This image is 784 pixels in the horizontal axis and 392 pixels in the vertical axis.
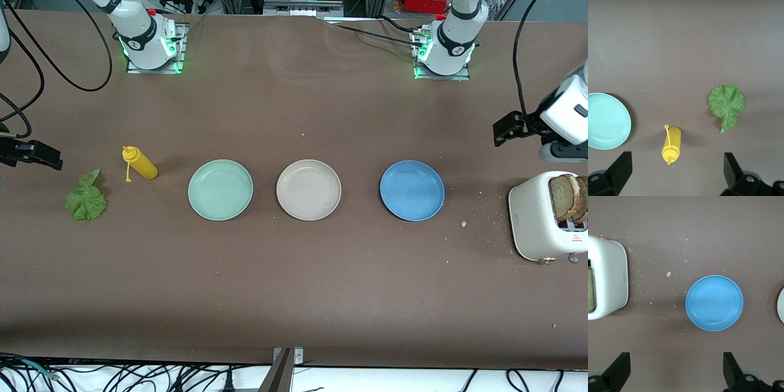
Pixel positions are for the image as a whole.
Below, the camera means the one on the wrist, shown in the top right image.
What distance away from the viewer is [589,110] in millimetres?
539

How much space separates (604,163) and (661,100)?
0.327m

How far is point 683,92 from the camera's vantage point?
1.739ft

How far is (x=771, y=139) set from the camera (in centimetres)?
55.9

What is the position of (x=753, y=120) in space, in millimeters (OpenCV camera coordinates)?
(238, 80, 546)

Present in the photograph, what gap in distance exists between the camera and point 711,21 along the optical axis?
0.483 meters

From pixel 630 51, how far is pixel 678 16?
0.186 meters

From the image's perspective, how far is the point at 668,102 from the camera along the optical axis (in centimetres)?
53.8

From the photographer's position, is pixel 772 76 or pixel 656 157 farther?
pixel 656 157

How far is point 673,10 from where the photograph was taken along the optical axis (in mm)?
479

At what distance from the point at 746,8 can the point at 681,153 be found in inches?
20.73

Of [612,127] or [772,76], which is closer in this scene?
[772,76]

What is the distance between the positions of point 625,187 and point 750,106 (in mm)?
559

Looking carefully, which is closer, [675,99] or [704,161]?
[675,99]

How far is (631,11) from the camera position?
1.579 feet

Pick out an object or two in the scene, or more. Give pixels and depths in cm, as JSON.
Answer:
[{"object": "lettuce leaf", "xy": [726, 104], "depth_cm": 52.4}, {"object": "yellow squeeze bottle", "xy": [671, 145], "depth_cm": 42.3}]

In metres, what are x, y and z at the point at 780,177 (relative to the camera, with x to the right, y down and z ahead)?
(0.361, 0.305, 0.590)

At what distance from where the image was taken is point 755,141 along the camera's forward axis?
561 millimetres
